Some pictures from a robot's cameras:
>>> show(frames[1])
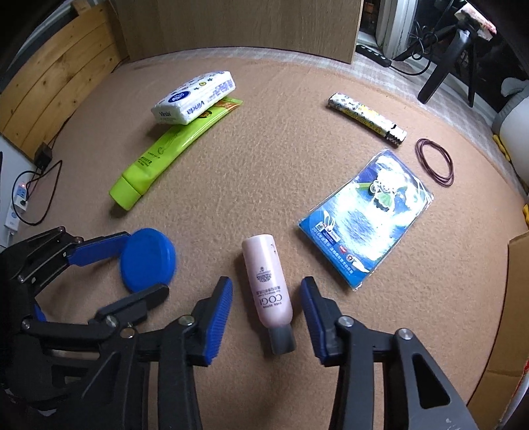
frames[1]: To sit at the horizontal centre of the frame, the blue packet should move left.
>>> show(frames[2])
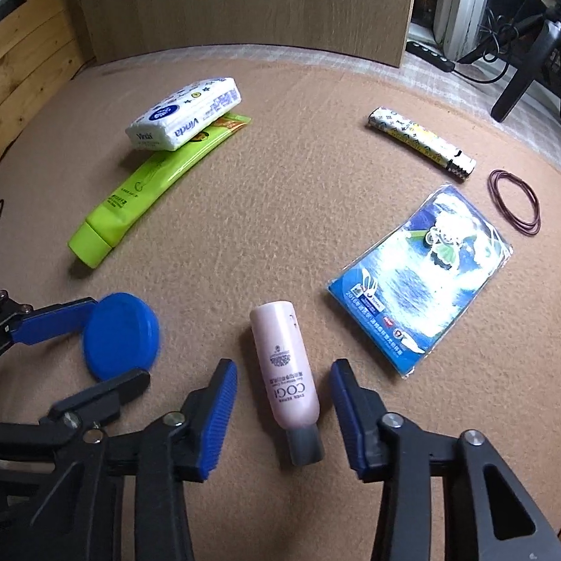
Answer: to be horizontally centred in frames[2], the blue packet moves left.
